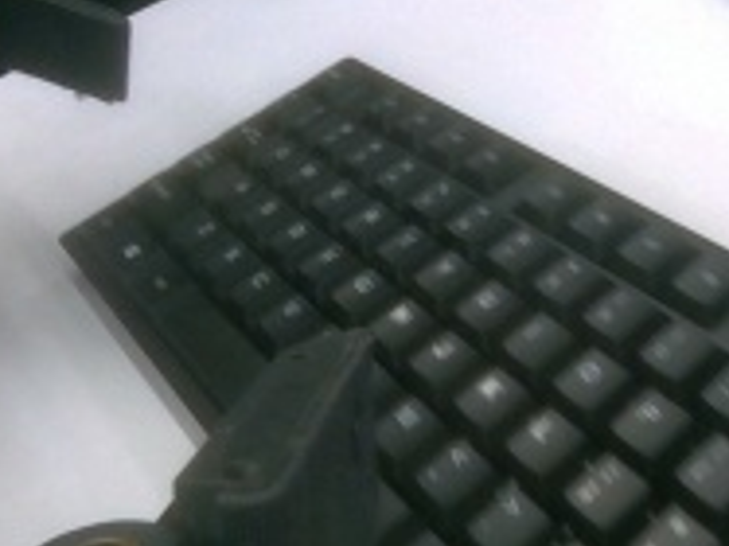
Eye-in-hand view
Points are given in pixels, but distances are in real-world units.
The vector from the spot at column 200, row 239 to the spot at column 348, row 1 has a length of 19.6 cm.
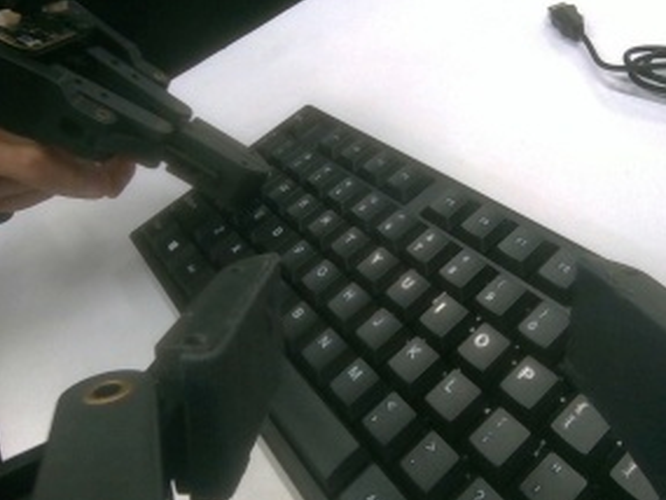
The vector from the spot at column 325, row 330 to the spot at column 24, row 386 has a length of 16.1 cm.
